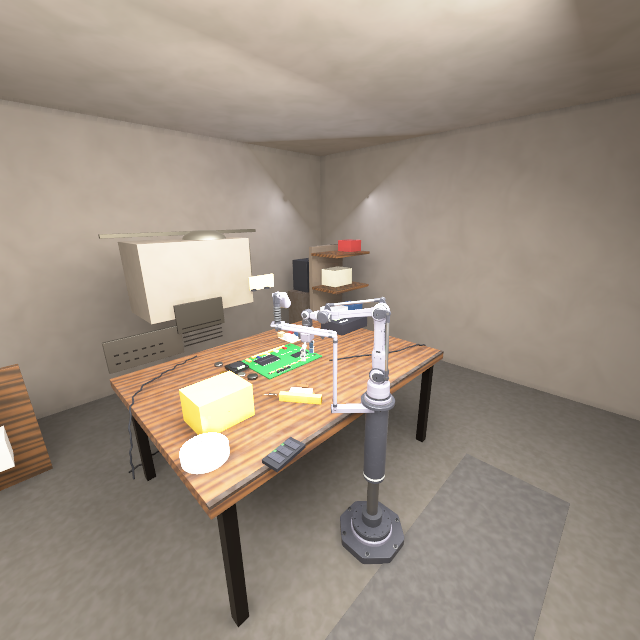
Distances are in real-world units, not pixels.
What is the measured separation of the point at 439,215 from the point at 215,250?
2.61 m

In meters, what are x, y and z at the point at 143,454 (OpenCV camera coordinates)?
(-1.217, 0.928, 2.169)

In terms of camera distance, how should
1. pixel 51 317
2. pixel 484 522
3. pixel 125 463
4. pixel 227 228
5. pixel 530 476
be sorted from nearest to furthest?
1. pixel 484 522
2. pixel 530 476
3. pixel 125 463
4. pixel 51 317
5. pixel 227 228

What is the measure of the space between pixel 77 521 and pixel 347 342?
2.12 meters

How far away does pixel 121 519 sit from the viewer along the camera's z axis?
76.74 inches

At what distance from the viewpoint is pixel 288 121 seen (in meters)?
3.01

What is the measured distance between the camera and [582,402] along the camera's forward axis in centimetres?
309.9

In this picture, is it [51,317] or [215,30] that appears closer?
[215,30]

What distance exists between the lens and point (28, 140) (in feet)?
8.31

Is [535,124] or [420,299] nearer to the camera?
[535,124]

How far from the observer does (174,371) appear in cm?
212.3

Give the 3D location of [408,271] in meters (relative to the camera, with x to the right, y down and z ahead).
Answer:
(1.156, -0.634, 4.109)

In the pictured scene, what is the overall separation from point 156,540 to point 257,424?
1.02m

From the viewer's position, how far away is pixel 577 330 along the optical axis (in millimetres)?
2998

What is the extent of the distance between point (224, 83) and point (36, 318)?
8.343ft

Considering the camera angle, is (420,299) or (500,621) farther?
(420,299)

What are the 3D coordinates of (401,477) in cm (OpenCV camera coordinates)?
(58.1, 112.2, 224.0)

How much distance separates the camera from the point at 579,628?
140.9cm

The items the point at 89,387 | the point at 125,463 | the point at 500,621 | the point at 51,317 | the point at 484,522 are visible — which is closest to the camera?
the point at 500,621

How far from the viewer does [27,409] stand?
217.9 cm

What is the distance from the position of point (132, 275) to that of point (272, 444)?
5.489ft

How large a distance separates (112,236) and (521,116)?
3.70 m

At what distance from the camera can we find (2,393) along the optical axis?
2.07 meters
